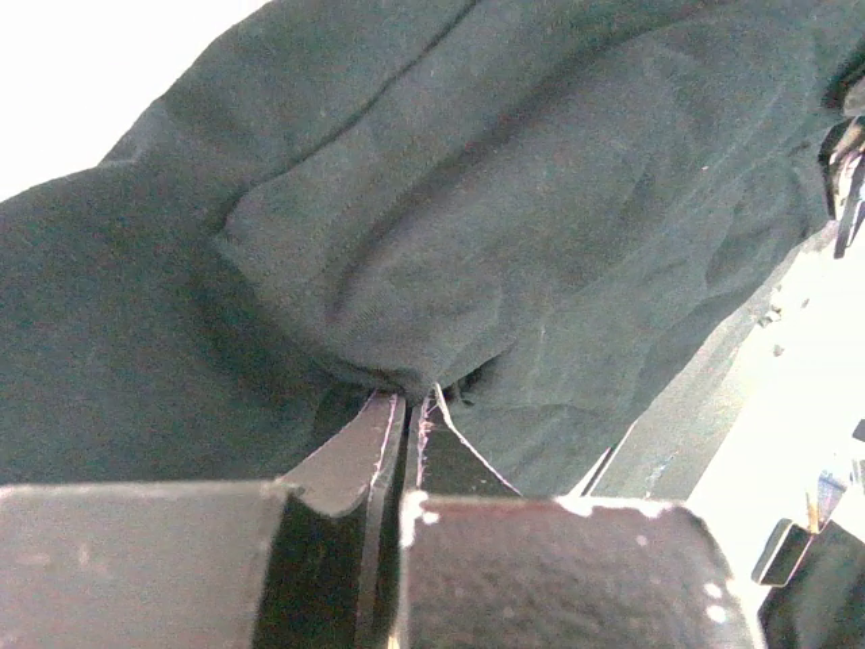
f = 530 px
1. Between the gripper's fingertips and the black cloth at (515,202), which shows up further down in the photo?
the gripper's fingertips
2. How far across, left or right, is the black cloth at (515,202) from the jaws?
27 mm to the right
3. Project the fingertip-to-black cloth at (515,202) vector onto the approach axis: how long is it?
~36 mm
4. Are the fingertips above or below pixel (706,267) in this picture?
below
